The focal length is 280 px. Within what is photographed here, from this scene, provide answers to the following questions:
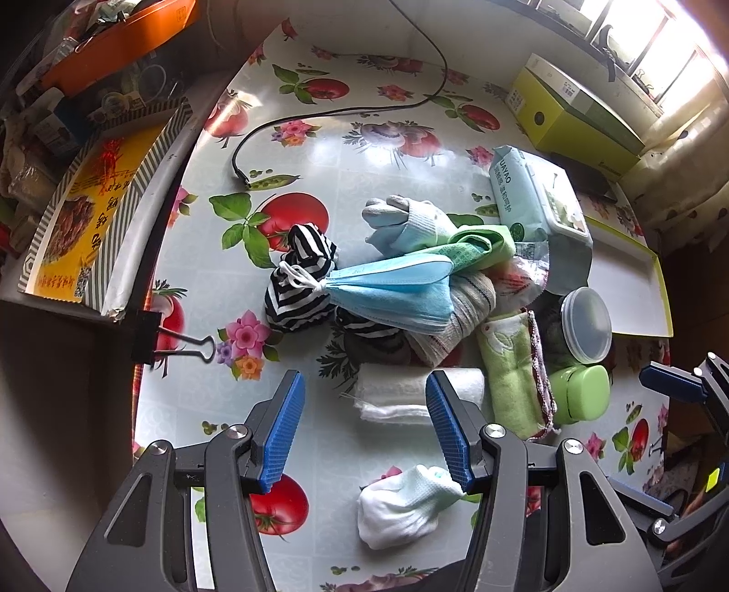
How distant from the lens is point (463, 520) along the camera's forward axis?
0.188 meters

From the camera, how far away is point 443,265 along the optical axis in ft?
0.566

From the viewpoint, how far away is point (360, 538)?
0.178m

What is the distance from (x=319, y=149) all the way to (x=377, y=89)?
0.177m

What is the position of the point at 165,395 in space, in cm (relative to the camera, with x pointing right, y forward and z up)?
(-17.5, 19.4, -8.0)

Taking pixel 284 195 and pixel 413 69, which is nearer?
pixel 284 195

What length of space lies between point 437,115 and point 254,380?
1.341 ft

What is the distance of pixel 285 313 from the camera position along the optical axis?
20.5 centimetres

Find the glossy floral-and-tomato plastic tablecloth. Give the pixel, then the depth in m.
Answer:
(328,150), 0.282 m

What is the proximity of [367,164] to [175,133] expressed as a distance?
28.6 cm

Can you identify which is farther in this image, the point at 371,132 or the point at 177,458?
the point at 371,132

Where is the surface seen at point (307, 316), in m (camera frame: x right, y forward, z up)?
(-0.042, 0.211, -0.008)

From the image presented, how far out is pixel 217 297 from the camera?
0.224 meters

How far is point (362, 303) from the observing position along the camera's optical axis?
0.180 meters

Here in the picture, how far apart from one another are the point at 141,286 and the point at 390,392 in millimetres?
279

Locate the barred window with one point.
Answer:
(655, 50)

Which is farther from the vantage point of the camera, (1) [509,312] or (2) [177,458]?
(1) [509,312]

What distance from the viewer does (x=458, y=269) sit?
197 mm

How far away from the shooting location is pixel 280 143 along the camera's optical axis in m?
0.280
